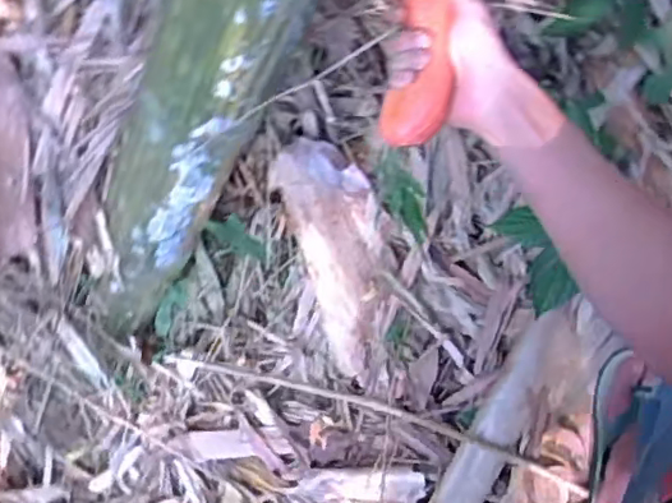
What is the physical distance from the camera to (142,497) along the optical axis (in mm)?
1278

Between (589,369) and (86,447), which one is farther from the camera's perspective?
(86,447)

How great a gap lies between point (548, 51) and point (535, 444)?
0.554 m

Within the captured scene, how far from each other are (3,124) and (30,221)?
13.6 cm

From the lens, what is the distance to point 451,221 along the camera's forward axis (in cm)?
104.1

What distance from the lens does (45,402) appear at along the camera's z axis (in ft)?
4.160

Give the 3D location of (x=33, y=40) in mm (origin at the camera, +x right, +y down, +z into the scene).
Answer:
(-388, -271, 923)

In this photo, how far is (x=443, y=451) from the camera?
3.388 ft

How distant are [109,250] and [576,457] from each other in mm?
717

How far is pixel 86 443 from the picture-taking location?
128.4 cm

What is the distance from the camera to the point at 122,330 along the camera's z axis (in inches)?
46.04

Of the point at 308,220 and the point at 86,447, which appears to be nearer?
the point at 308,220

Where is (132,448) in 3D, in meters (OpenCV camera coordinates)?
(-0.355, 0.344, 1.254)

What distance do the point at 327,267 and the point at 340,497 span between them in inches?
13.70

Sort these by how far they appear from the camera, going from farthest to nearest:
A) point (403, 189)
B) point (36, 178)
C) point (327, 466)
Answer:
point (327, 466) > point (36, 178) > point (403, 189)

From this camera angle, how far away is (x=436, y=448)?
103.6cm

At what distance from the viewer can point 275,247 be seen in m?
1.127

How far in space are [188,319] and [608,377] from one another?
0.644 meters

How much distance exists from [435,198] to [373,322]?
0.210m

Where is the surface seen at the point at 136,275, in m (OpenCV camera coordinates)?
(-0.285, 0.034, 1.027)

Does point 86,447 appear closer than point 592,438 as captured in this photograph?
No

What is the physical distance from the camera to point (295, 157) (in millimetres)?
976

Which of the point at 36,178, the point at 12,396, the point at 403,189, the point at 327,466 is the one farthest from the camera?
the point at 12,396
